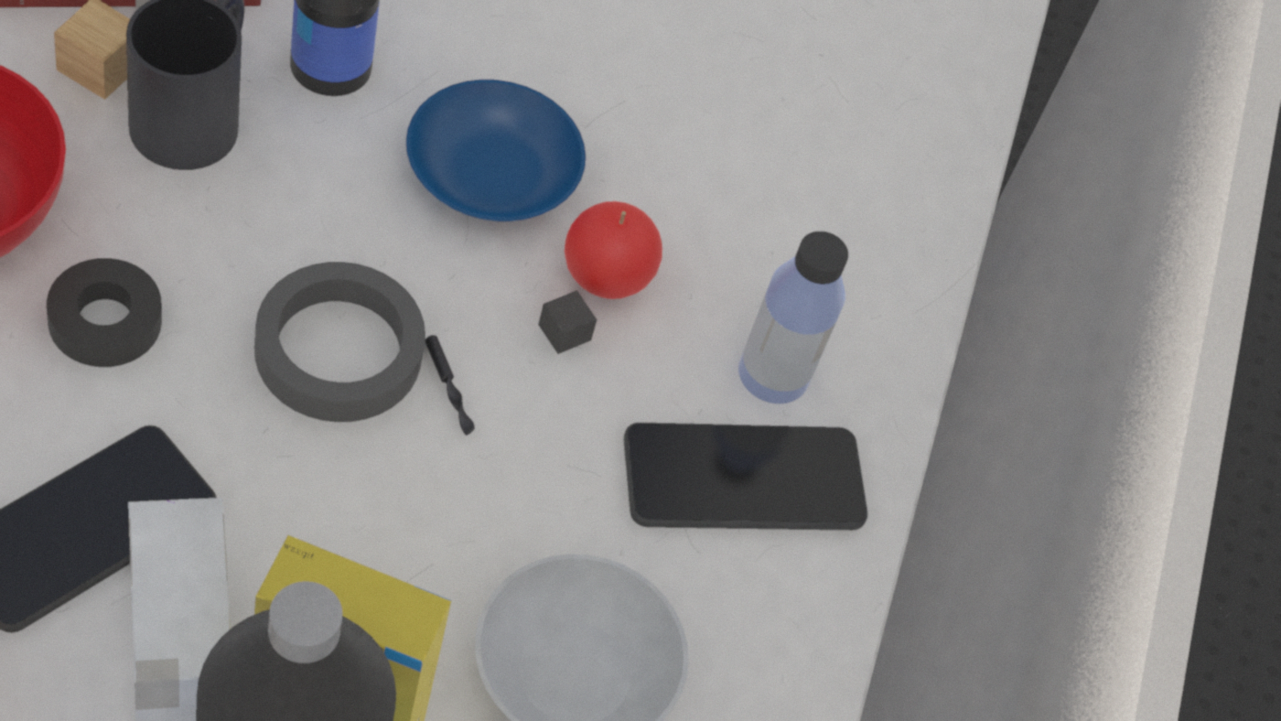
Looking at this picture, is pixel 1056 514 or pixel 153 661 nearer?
pixel 153 661

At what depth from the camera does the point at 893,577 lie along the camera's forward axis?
1333 millimetres

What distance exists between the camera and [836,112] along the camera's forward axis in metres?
1.54

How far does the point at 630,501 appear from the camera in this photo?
1.32 metres

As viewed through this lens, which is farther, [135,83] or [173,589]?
[135,83]

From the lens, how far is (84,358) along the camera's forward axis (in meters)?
1.31

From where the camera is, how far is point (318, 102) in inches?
57.50

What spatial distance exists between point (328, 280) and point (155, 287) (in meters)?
0.10

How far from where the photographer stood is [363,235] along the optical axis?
1.41m

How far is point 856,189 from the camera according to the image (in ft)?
4.92

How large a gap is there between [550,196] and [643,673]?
1.131ft

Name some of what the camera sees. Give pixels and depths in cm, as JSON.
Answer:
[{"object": "bowl", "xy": [581, 643], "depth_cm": 126.7}]

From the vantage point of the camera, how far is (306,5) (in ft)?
4.60

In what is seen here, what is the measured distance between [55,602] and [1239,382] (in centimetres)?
150.4

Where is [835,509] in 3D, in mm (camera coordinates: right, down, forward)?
(120, 91, 1344)

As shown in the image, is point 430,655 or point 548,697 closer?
point 430,655

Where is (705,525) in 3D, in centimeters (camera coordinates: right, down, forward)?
(3.9, 10.0, 132.5)

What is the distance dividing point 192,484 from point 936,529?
84.0 cm
